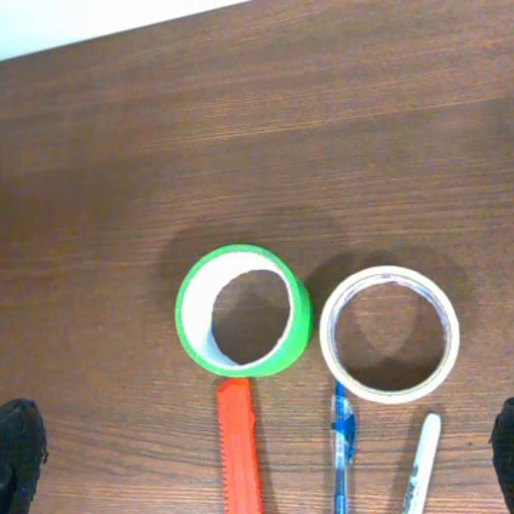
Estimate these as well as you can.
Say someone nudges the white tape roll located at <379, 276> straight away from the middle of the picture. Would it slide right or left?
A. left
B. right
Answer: B.
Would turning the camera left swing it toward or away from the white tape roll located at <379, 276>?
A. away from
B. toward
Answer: A.
